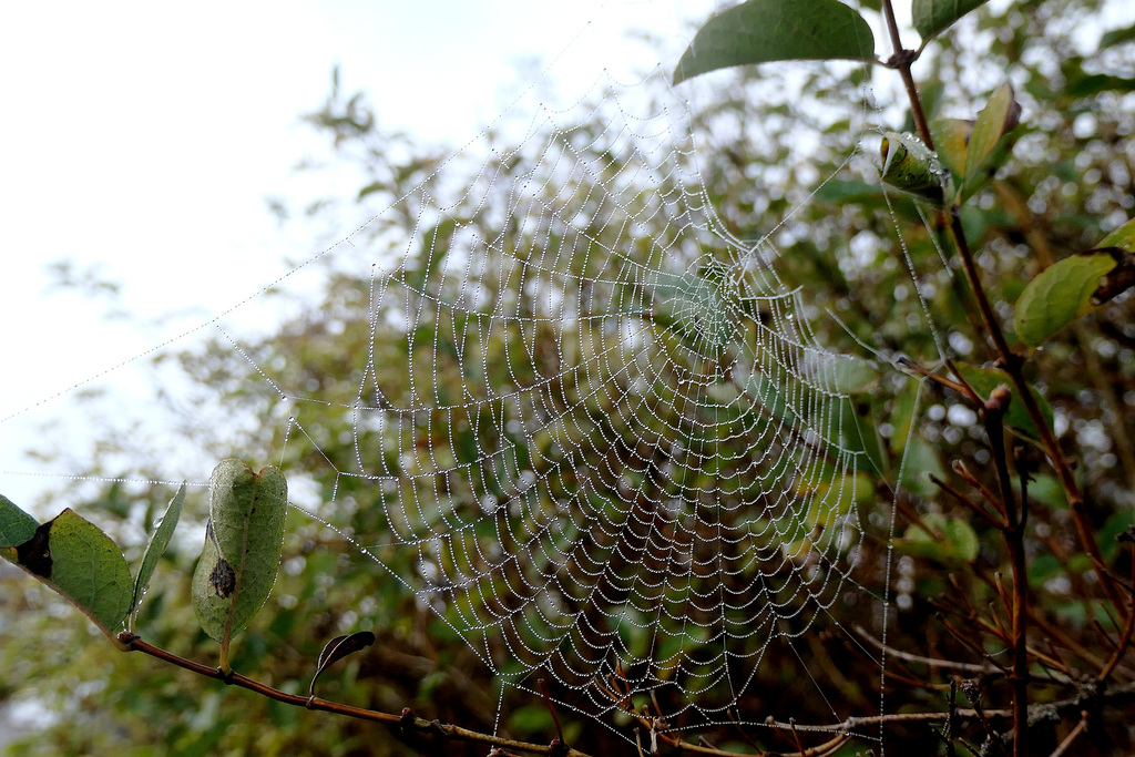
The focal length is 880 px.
[request] How far away does the green leaf @ (238, 550) sit from the point where this was shot, in centimeters? Number only.
[reply] 28.8
[request] How long is the green leaf @ (238, 550), in centimeters? Number only.
[reply] 6.5
